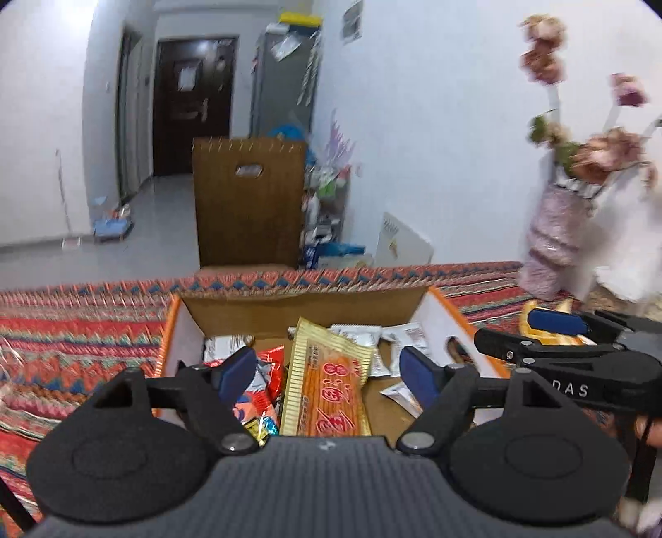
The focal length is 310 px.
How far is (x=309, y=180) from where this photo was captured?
1.881m

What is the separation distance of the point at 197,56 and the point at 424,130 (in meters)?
3.877

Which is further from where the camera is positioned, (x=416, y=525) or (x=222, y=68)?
(x=222, y=68)

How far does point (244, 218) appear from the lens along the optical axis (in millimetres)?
1014

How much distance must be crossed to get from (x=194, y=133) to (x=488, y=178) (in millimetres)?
4153

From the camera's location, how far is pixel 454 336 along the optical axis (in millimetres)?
351

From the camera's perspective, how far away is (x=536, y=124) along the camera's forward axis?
1.294ft

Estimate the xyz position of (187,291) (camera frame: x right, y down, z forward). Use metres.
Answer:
(-0.223, 0.025, 0.451)

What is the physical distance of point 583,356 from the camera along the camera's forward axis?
11.9cm

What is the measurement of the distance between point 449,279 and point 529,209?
388mm

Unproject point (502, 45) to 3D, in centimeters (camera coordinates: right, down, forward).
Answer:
(54.1, -71.5, 64.5)

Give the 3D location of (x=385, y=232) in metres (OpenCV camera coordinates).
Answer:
(0.275, -0.208, 1.482)

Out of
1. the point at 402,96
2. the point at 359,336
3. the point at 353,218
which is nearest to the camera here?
the point at 359,336

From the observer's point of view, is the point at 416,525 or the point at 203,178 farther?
the point at 203,178

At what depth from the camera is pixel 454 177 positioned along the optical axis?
3.290 ft

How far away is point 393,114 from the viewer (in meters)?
1.345

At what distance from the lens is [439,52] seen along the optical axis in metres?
0.935

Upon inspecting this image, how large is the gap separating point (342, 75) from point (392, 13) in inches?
29.95

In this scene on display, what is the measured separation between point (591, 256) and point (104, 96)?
3368mm

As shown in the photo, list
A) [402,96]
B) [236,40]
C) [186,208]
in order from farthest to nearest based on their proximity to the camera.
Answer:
[236,40], [186,208], [402,96]

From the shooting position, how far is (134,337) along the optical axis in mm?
344

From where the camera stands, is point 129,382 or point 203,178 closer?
point 129,382

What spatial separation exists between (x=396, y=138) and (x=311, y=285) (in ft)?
3.663
